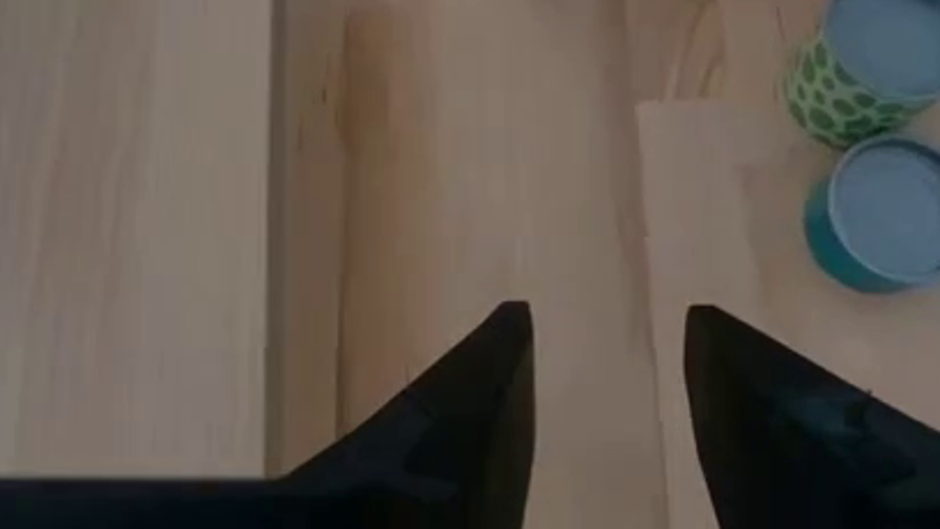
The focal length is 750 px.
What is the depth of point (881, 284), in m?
0.309
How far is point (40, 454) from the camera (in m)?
0.174
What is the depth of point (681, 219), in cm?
33.8
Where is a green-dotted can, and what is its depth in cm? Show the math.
Position in the image: (888, 56)
Opposite edges: (828, 7), (928, 106)
Span in the image = √((928 − 828)² + (106 − 7)²) = 141 px
Physical span ≈ 5.7 cm
Distance from the camera = focal length × physical span ÷ span in the image = 750 × 5.7 ÷ 141 = 30.3 cm
